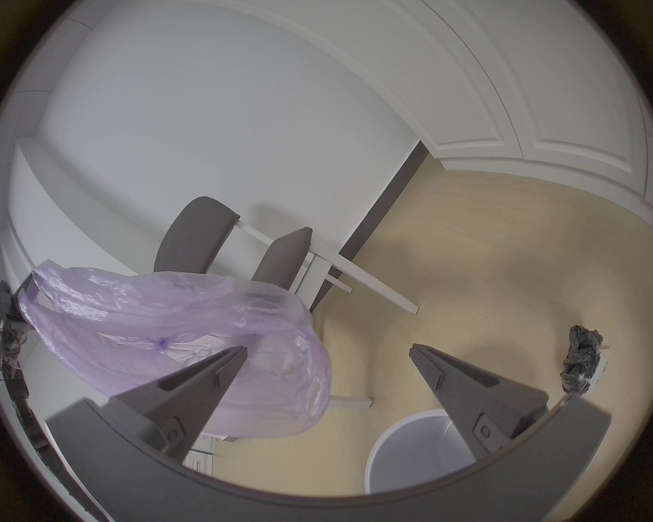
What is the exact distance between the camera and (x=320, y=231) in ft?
2.860

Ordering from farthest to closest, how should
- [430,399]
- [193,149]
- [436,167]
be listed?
[436,167] > [193,149] > [430,399]

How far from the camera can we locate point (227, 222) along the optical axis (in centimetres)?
57.5

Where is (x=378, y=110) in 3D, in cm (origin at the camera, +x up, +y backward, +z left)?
(74.4, -68.3, -25.6)

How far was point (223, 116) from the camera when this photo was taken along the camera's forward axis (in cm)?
55.4

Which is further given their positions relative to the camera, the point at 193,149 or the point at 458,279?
the point at 193,149

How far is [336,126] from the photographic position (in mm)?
685

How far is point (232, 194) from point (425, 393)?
1.000 m

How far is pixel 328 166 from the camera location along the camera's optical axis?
29.75 inches

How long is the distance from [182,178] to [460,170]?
4.034ft

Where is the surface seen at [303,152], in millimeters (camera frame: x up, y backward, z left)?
(485, -706, 101)

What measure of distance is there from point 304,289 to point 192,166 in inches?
30.43

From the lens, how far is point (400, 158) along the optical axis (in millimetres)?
809

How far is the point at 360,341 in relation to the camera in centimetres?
63.8

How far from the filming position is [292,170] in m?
0.727

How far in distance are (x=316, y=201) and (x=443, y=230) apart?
0.558 m

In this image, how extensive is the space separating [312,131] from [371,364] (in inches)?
38.16

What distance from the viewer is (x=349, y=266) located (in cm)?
38.9

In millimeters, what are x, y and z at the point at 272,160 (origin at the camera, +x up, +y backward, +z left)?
(441, -690, 236)

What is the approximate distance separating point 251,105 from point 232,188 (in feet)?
1.240

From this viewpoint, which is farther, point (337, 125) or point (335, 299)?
point (335, 299)

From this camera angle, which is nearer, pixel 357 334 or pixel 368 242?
pixel 357 334

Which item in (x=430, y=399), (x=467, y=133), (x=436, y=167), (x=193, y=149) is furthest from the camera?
(x=436, y=167)
